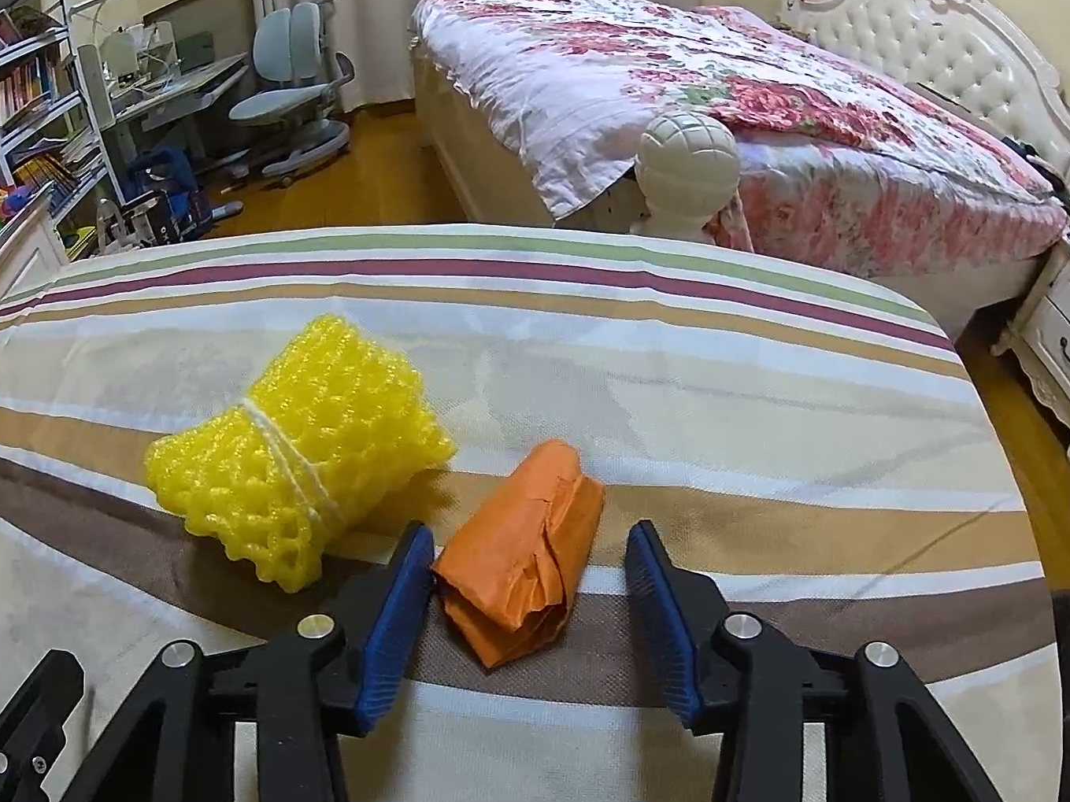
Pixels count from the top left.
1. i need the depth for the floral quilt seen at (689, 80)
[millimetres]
Estimated at 445 mm.
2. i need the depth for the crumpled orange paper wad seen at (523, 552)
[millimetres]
Estimated at 106 mm.
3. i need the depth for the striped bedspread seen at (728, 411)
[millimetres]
Estimated at 153 mm.
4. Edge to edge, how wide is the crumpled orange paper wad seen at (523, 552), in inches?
Around 1.2 in, I'd say.
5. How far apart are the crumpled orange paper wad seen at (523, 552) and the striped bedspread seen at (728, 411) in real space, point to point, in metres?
Somewhere around 0.088 m.
